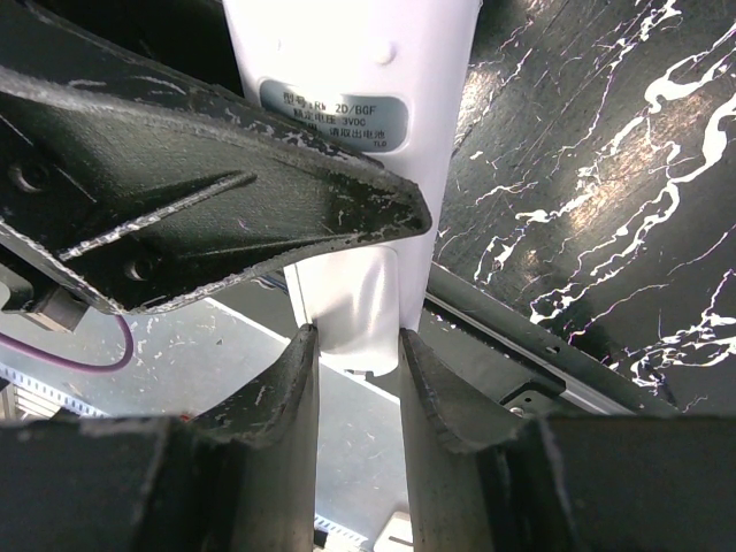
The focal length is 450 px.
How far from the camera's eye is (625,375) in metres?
0.39

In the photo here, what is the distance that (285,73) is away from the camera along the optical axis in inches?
3.01

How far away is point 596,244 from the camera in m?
0.32

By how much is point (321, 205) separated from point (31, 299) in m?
0.07

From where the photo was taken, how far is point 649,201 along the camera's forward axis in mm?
291

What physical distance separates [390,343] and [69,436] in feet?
0.38

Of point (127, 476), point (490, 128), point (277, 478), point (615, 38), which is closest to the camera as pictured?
point (127, 476)

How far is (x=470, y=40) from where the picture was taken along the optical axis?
0.08 meters

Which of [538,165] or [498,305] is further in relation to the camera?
[498,305]

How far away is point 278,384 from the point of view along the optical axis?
0.312 feet

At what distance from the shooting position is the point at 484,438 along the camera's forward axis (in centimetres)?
6.3

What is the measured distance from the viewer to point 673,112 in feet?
0.84

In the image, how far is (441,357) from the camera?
422mm

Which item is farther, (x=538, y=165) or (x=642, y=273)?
(x=642, y=273)

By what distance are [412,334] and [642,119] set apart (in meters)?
0.22

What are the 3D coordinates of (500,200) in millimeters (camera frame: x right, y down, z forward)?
(89, -56, 314)

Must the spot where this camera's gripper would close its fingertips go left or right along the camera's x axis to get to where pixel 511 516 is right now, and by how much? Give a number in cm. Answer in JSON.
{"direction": "right", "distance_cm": 1.8}

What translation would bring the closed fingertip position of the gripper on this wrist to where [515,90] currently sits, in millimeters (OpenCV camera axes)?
(87, -133, 119)

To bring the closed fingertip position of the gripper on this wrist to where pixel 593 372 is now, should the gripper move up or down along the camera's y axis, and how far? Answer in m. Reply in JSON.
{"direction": "down", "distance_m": 0.063}

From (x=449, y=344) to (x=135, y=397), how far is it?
0.44 m

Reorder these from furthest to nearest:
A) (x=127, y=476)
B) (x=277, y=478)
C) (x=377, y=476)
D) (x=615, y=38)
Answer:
1. (x=377, y=476)
2. (x=615, y=38)
3. (x=277, y=478)
4. (x=127, y=476)

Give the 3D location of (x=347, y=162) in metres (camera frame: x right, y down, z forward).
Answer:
(-0.005, -0.022, 0.083)

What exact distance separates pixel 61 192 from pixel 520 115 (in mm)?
253

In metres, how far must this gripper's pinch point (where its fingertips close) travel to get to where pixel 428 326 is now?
0.26

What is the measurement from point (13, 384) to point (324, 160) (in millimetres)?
790

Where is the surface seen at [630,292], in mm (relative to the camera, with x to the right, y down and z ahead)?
(194, 9, 335)

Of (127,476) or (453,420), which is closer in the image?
(127,476)
